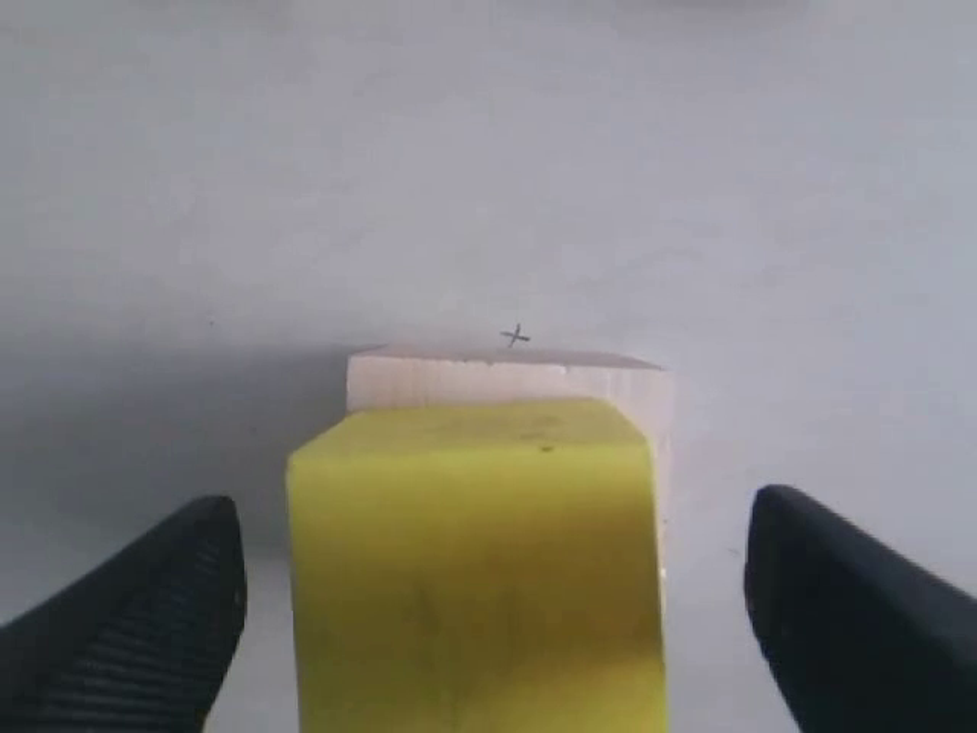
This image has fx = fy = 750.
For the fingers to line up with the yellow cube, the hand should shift 3 millimetres left.
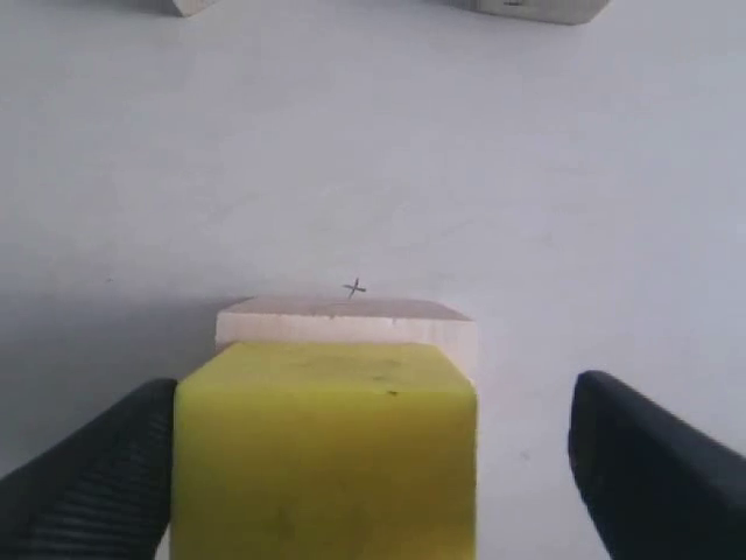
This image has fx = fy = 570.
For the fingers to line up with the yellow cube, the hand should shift 11 millimetres left.
